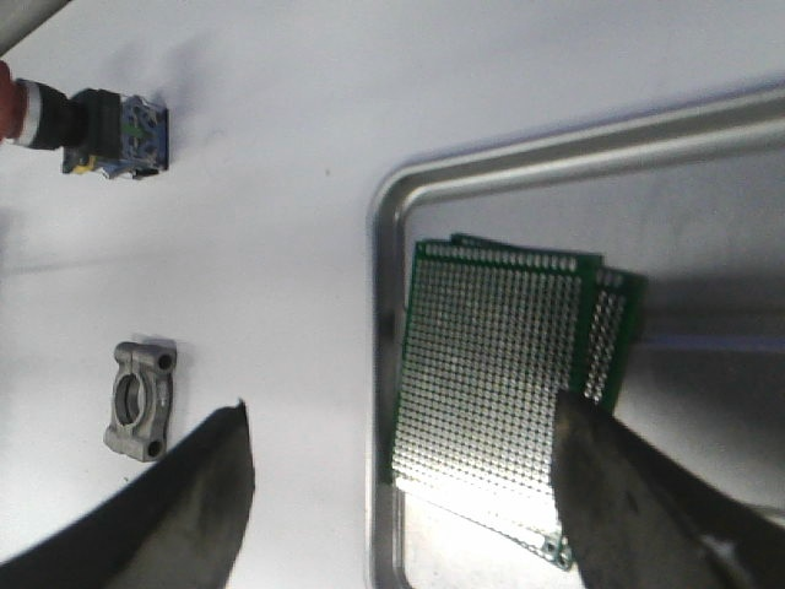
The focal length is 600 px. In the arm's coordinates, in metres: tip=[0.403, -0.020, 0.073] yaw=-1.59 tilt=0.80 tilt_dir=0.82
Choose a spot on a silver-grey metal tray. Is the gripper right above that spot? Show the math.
Silver-grey metal tray: pixel (675, 193)
Where the gripper would land: (544, 420)
Offset right in the image ≈ 0.038 m
Offset up in the image ≈ 0.057 m
Image right, in the arm's axes = (cos(yaw), sin(yaw)) = (cos(-1.59), sin(-1.59)) = (-0.019, -1.000)
Image up, in the arm's axes = (-sin(yaw), cos(yaw)) = (1.000, -0.019)
Move = offset right · image right + offset up · image up = 0.038 · (-0.019, -1.000) + 0.057 · (1.000, -0.019) = (0.056, -0.039) m
Goal = tip + move = (0.403, -0.020) + (0.056, -0.039) = (0.459, -0.059) m
Length of the move = √(0.056² + (-0.039)²) = 0.068 m
Lined up (within 0.02 m)? 0.068 ≥ 0.02, so no
